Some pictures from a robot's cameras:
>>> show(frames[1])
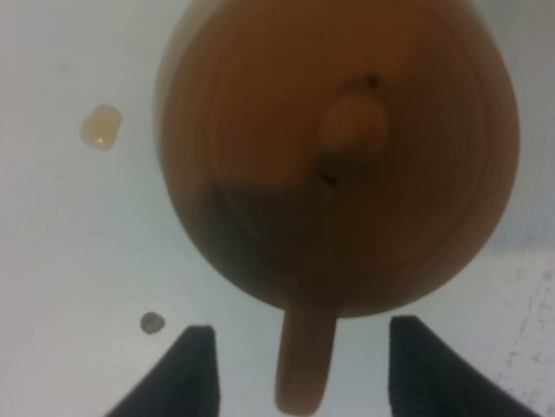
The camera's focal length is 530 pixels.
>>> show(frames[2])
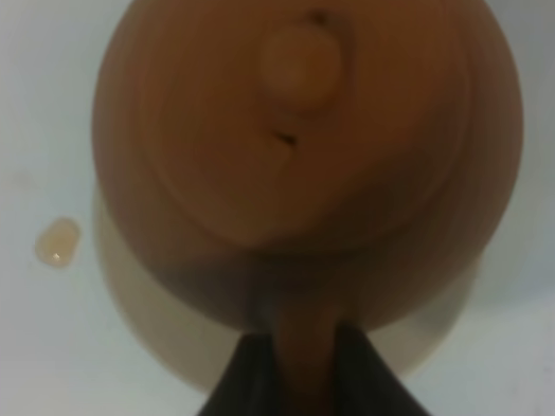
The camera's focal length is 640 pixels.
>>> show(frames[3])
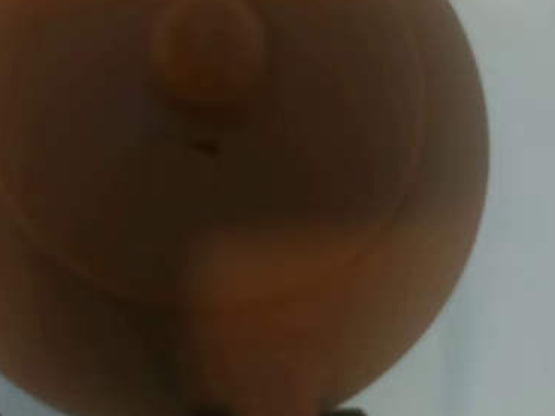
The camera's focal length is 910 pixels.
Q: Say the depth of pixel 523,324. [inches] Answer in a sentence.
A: The distance between the camera and pixel 523,324 comes out to 13.1 inches.
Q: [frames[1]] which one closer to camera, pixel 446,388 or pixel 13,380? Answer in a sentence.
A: Comparing how far pixel 446,388 and pixel 13,380 are from the camera, the nearer is pixel 446,388.
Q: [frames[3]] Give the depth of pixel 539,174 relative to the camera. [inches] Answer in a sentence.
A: The estimated depth of pixel 539,174 from the camera is 13.0 inches.
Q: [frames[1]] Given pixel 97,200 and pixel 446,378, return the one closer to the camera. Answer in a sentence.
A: Looking at pixel 97,200 and pixel 446,378, what sits nearer the lens is pixel 446,378.
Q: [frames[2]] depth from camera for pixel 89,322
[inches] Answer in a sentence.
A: The photo places pixel 89,322 at a depth of 8.2 inches.
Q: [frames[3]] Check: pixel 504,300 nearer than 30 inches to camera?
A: Yep.
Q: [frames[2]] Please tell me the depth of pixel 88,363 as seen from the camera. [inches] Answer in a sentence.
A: Relative to the camera, pixel 88,363 sits at a depth of 8.3 inches.
